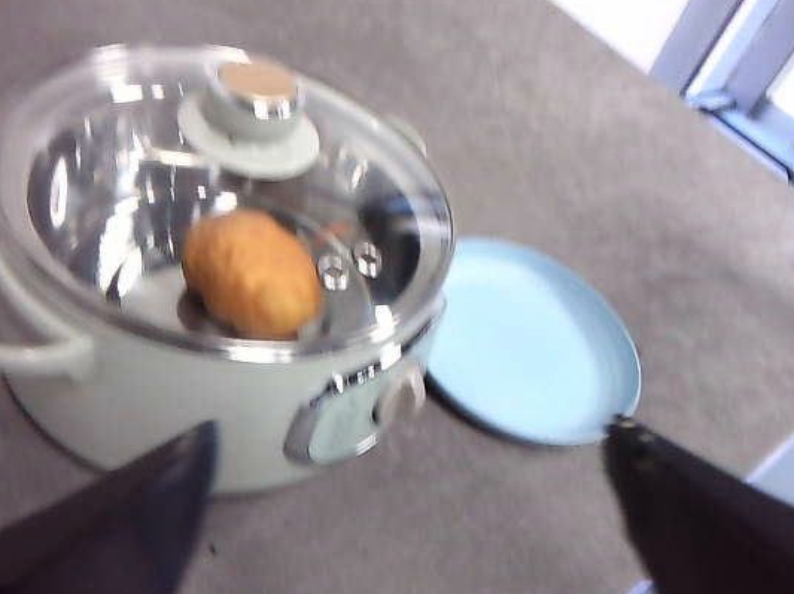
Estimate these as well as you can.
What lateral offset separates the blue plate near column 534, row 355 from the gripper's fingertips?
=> right 9.5cm
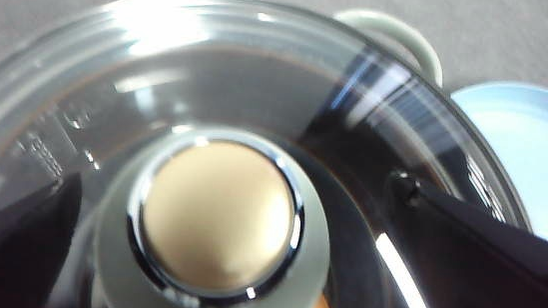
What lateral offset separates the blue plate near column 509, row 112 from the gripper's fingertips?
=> right 21.1cm
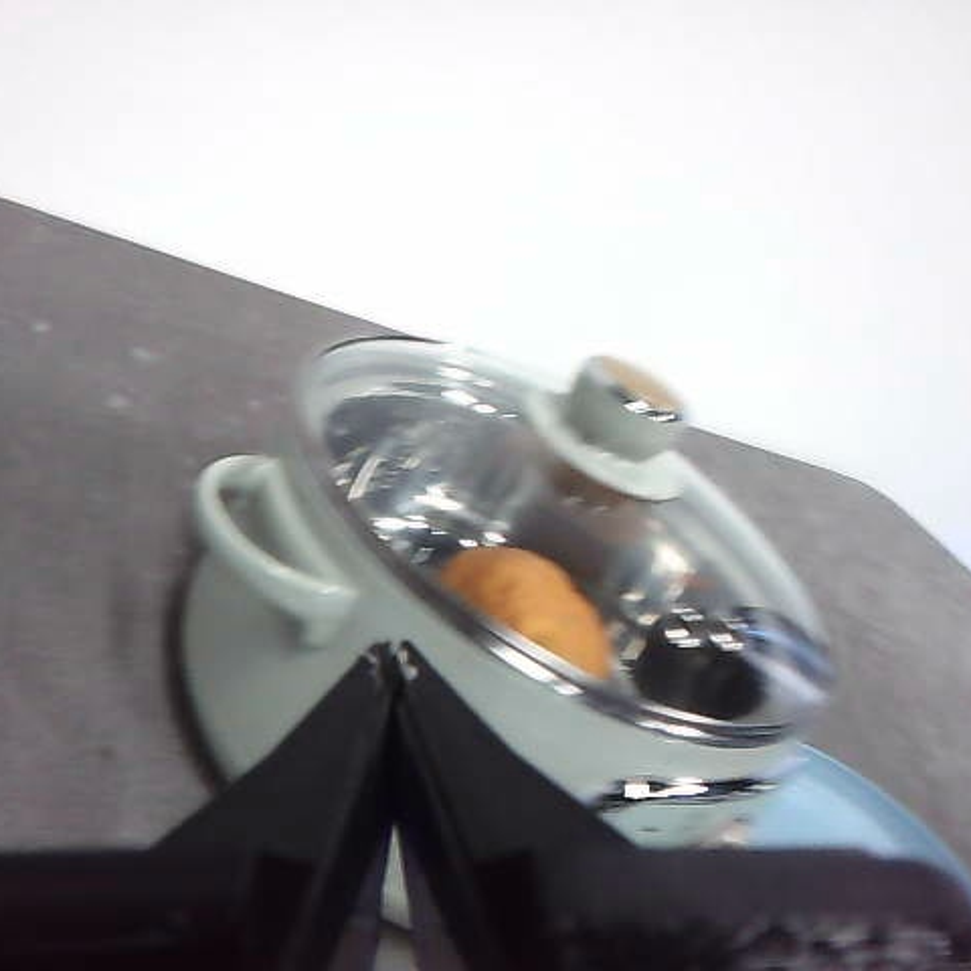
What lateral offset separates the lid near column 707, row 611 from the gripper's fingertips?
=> right 14.4cm
